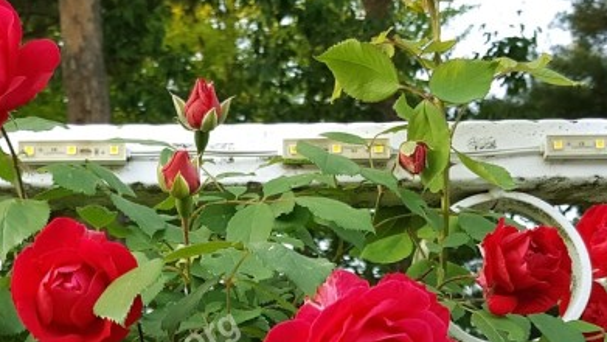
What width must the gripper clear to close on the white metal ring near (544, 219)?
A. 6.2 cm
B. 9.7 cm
B
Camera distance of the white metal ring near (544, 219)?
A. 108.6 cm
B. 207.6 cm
A
